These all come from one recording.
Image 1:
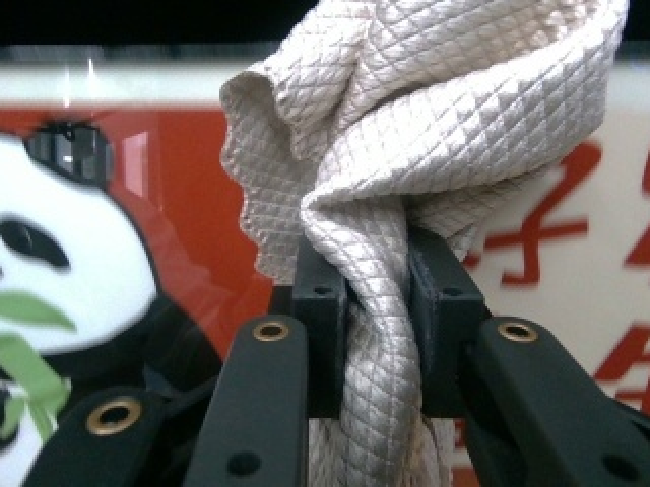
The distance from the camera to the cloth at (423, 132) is 7.5cm.
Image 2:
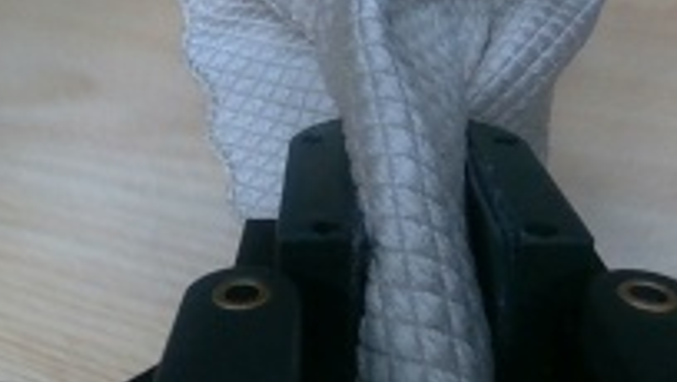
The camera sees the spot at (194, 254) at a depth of 16.0cm.
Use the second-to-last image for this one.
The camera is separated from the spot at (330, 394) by 7.7cm.
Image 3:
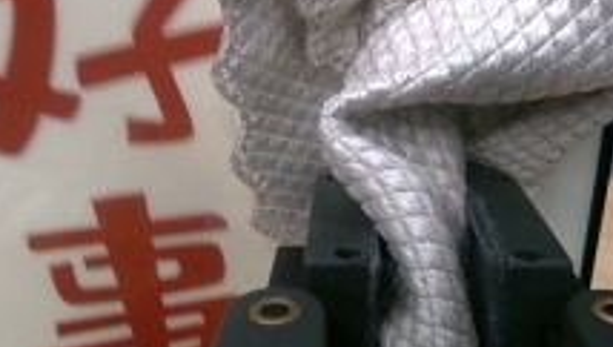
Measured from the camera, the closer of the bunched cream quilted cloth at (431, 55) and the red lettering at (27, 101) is the bunched cream quilted cloth.
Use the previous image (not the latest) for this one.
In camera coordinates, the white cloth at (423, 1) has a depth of 10.4cm.
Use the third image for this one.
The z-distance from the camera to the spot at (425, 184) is 8.5cm.
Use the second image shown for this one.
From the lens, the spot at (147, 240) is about 16.2cm away.
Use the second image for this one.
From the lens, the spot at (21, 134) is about 17.6cm away.
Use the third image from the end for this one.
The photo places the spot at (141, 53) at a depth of 10.6cm.
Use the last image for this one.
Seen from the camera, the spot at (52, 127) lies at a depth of 10.3cm.
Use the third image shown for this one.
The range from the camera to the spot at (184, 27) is 9.7cm.
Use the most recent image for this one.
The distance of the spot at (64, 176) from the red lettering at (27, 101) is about 1.3cm.
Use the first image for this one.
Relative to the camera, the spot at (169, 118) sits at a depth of 10.9cm.
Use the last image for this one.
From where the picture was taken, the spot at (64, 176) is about 10.6cm away.
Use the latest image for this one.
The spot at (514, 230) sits 7.9cm from the camera.
